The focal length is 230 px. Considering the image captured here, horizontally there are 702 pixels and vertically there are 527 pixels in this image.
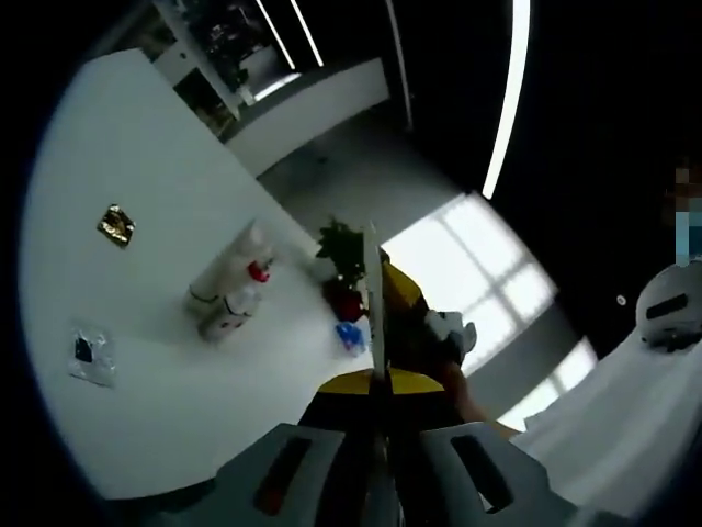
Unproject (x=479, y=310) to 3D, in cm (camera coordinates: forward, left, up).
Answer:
(222.7, -111.3, -41.3)

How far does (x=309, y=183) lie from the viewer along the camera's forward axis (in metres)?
2.99

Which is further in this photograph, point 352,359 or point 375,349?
point 352,359

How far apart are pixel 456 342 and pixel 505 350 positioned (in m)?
2.31

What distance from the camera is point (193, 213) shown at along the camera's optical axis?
0.40 m

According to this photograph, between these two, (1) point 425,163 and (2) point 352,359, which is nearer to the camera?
(2) point 352,359

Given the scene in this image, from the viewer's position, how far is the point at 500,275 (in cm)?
229.3

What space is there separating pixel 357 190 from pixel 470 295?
187.6cm

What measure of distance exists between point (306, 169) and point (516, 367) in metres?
3.68

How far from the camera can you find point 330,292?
3.852ft

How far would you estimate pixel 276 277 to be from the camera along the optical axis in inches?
27.06

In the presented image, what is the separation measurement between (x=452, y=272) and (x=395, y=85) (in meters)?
2.71

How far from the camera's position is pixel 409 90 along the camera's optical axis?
2.33 meters

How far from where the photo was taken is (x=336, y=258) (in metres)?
1.05

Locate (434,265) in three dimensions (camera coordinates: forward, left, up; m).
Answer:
(2.467, -0.669, 0.059)

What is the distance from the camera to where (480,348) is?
2.10 metres

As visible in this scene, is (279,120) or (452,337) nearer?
(452,337)

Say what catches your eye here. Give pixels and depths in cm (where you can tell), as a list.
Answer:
- skincare bottles (227,296): 26.3 cm
- white table (132,165)
- small gold packet (115,225)
- green plant (344,250): 108.4 cm
- small clear sachet (88,356)
